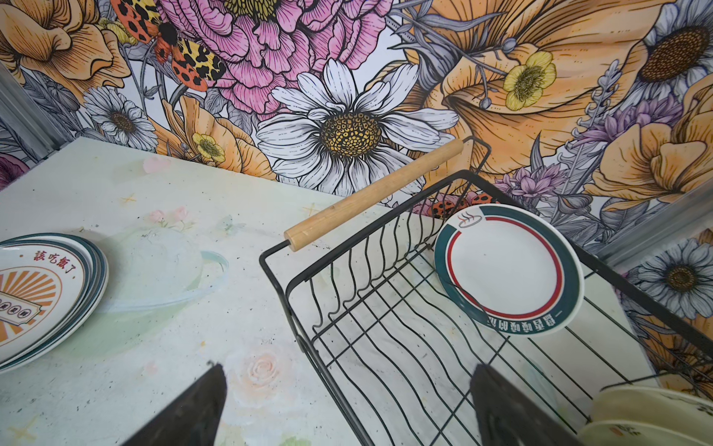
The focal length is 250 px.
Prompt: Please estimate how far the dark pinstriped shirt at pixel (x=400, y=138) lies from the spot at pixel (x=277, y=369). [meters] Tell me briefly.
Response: This image doesn't seem to have a dark pinstriped shirt in it.

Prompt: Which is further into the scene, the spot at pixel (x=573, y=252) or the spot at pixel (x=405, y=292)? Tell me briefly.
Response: The spot at pixel (x=405, y=292) is farther.

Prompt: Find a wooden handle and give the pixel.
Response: (x=374, y=193)

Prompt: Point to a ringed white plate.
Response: (x=505, y=270)

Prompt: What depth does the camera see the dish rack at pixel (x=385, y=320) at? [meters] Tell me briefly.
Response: Somewhere near 0.373 m.

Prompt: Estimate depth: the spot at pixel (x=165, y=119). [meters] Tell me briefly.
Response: Maybe 0.464 m.

